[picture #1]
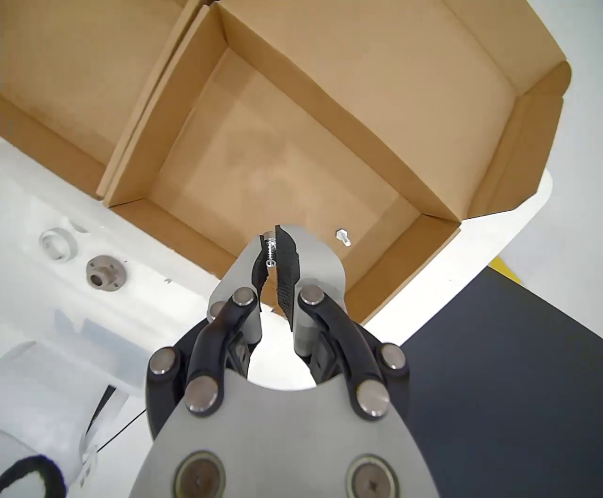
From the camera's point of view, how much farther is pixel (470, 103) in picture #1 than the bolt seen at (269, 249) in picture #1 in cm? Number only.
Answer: 10.8
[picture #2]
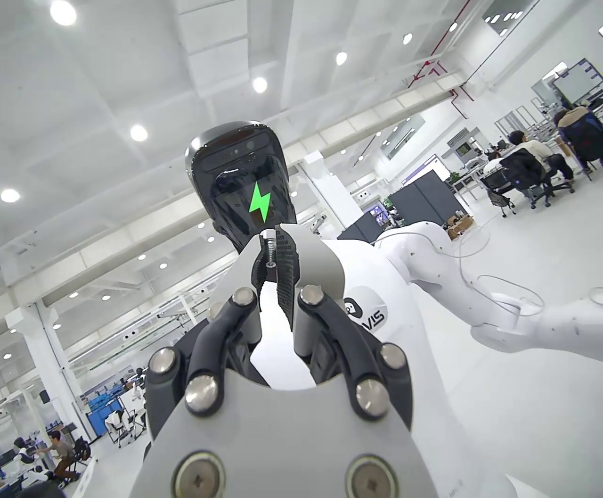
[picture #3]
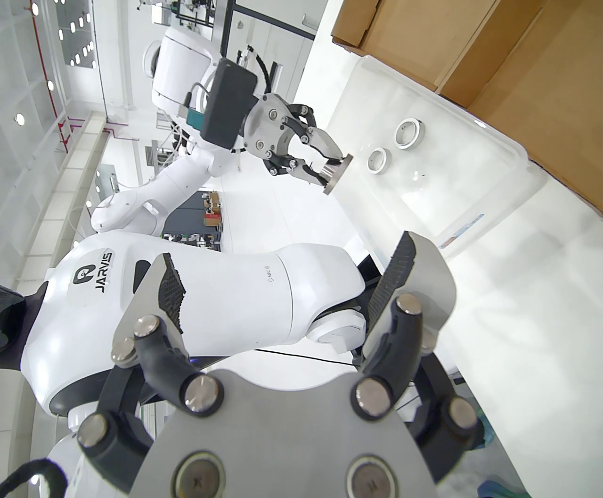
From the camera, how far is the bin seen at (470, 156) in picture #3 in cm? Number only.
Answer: 28.9
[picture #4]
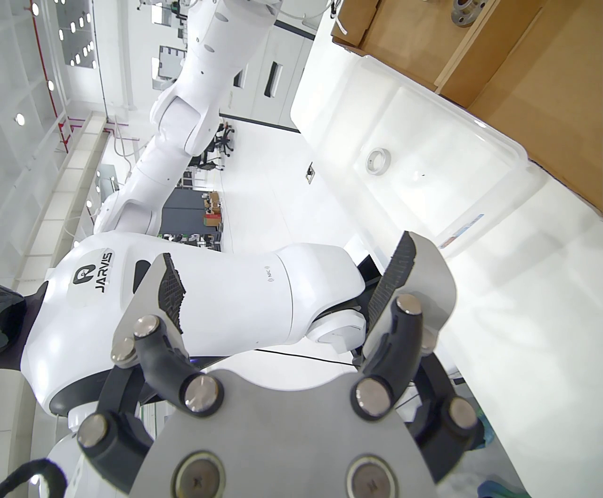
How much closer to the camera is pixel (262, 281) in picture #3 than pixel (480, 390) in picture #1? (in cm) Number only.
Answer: 15.6
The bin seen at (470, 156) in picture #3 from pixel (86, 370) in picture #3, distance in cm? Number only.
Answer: 59.0
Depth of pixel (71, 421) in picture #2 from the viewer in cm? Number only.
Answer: 388.4
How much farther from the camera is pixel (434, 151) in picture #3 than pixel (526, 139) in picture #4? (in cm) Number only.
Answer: 10.4
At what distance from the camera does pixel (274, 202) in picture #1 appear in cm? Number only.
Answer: 29.1
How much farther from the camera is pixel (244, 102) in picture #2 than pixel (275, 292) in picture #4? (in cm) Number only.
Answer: 359.9
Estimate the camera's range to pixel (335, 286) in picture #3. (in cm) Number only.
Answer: 49.1
